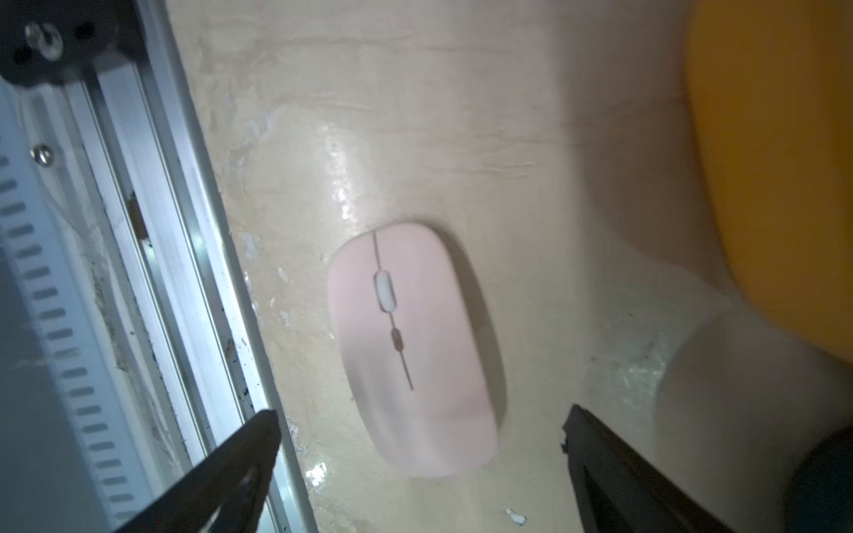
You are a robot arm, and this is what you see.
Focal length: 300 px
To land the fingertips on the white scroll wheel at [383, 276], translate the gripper 0.7 in to the left, 1.0 in up and 1.9 in forward.
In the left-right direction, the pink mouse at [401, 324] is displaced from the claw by 0.4 in to the left.
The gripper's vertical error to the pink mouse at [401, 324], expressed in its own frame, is 0.4 in up.
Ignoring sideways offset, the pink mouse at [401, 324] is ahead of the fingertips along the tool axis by 1.6 in.
